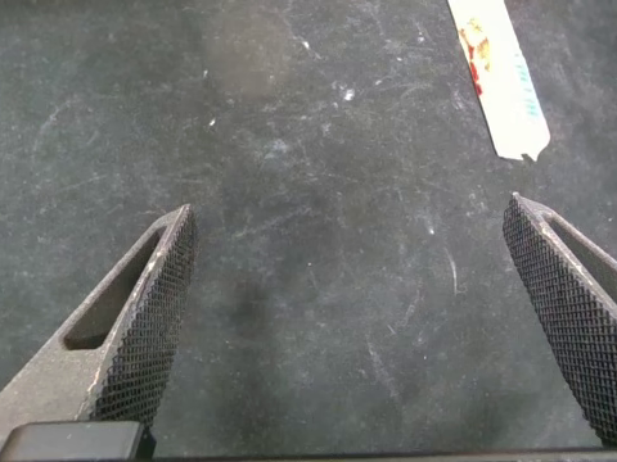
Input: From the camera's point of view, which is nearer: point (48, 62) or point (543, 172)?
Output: point (48, 62)
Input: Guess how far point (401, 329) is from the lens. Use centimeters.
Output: 20.7
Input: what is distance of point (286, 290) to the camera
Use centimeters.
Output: 19.3
